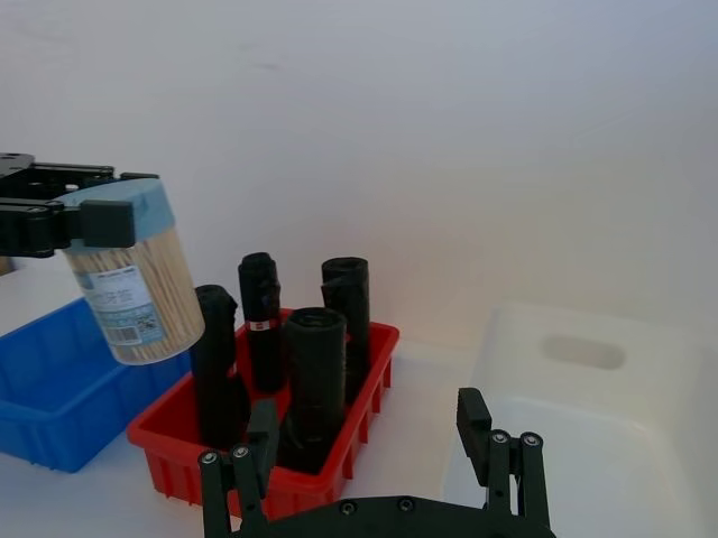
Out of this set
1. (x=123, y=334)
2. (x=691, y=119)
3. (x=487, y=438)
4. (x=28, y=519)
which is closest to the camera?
(x=487, y=438)

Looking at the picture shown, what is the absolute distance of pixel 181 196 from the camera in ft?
2.162

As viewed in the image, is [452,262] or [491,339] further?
[452,262]

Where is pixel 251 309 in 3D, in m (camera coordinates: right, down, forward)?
(-0.110, 0.042, 0.463)

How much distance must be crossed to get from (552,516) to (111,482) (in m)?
0.380

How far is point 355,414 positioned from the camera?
1.231 feet

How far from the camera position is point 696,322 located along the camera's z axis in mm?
482

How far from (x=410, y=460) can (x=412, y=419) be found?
0.185 feet

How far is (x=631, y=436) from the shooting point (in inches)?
16.94

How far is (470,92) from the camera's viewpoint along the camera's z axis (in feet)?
1.569

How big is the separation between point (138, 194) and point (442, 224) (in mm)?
408

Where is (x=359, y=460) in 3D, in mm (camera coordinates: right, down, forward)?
(2, 181, 417)

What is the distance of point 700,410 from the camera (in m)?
0.377

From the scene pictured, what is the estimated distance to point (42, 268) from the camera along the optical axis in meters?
0.826

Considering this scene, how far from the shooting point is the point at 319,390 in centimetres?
34.0

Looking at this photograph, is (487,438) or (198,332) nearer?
(487,438)

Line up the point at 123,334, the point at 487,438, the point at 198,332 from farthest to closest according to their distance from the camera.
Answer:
1. the point at 198,332
2. the point at 123,334
3. the point at 487,438

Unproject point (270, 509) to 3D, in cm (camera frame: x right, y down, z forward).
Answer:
(-6.6, 18.4, 33.5)

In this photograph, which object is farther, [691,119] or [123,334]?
[691,119]

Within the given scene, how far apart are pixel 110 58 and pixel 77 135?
14.0cm

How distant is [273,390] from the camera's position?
0.503m

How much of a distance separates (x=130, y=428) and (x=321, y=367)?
0.166 metres

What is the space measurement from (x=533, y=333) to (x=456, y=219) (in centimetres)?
16.1
